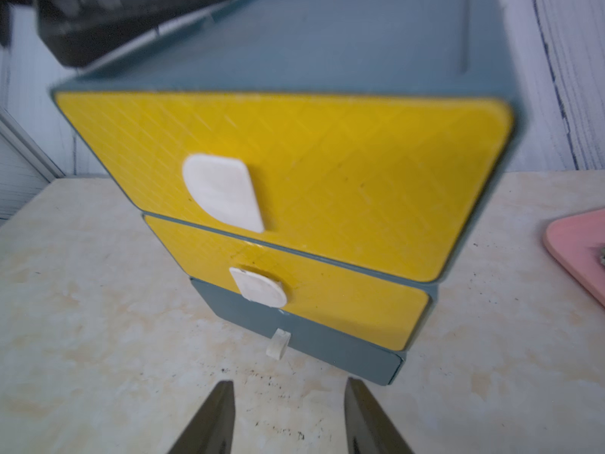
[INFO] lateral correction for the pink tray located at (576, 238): right
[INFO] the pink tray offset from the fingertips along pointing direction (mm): 183
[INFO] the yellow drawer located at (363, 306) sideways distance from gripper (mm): 37 right
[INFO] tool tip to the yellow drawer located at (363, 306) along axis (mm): 44
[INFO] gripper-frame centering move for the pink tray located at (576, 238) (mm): 302 right, then 36 down
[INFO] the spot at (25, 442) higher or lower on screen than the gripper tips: lower
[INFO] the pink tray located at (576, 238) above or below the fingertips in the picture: above
